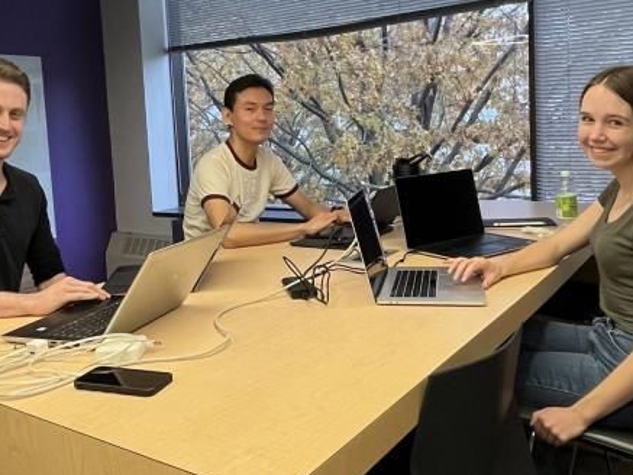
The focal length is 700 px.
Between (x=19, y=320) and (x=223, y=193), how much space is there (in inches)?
47.4

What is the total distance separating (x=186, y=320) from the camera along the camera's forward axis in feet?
5.16

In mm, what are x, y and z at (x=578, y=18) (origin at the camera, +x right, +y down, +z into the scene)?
(1278, -1072, 3454)

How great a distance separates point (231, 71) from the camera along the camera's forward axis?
4679mm

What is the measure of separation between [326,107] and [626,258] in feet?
9.24

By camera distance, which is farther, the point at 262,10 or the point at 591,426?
the point at 262,10

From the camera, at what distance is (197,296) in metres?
1.80

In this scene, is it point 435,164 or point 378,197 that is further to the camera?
point 435,164

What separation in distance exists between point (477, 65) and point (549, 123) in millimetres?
490

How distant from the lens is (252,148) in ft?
9.54

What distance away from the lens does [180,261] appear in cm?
152

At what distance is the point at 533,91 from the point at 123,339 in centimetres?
291

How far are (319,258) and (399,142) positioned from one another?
207cm

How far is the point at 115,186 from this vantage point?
16.2ft

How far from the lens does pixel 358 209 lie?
1840mm

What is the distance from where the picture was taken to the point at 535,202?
3.39 m

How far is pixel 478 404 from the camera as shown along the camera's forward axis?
3.74ft

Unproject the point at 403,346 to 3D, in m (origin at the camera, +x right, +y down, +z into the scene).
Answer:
(0.16, 0.21, 1.34)

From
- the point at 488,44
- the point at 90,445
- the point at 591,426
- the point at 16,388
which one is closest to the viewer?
the point at 90,445

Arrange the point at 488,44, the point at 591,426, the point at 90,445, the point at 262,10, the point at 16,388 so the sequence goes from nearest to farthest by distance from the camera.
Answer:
the point at 90,445 < the point at 16,388 < the point at 591,426 < the point at 488,44 < the point at 262,10

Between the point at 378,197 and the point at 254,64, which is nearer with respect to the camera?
the point at 378,197

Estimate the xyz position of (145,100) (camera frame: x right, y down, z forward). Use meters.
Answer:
(-1.16, -0.93, 4.69)

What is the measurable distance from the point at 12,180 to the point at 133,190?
9.14 feet
